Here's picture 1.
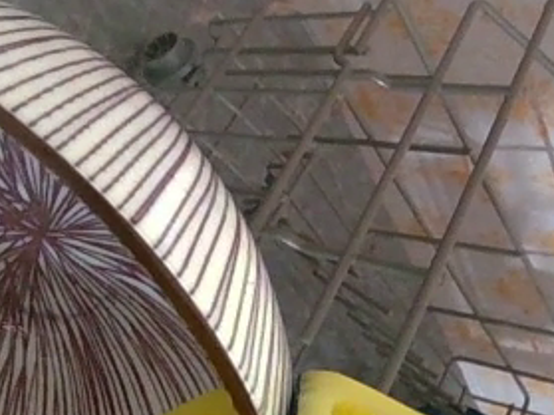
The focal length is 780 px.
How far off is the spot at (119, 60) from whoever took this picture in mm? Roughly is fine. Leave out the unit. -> 457
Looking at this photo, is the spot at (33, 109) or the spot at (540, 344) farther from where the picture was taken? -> spot at (540, 344)
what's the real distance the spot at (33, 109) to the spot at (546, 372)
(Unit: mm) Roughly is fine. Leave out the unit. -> 767
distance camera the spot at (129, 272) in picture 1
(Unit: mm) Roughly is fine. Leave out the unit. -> 133
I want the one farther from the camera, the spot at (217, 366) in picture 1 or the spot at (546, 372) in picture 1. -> spot at (546, 372) in picture 1
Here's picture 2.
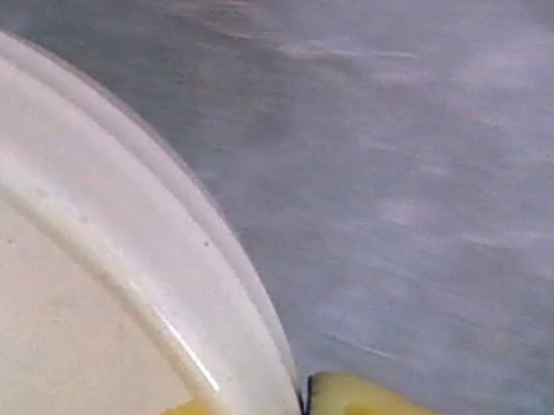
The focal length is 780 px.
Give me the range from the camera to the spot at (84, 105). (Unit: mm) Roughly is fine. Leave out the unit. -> 79
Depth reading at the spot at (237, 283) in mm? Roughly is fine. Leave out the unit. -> 83
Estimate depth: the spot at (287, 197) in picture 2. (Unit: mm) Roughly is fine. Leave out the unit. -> 192
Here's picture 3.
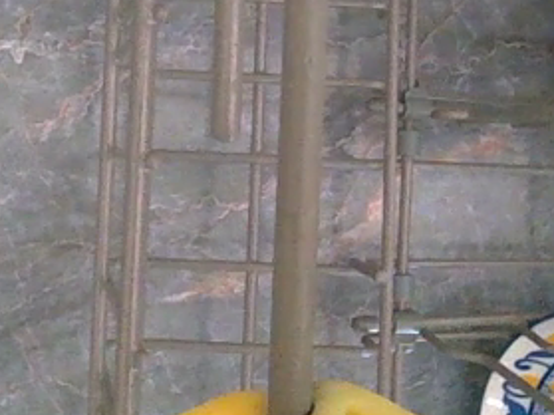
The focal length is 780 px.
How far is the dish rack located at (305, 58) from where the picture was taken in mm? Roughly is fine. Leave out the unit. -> 82
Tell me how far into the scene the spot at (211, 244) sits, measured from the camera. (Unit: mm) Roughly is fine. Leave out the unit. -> 326
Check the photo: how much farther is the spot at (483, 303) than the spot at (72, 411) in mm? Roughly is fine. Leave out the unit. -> 49
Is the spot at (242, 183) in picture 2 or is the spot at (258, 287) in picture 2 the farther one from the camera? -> spot at (242, 183) in picture 2
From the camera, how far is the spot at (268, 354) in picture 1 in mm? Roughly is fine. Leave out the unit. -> 83
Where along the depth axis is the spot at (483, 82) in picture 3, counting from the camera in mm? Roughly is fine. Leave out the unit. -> 357
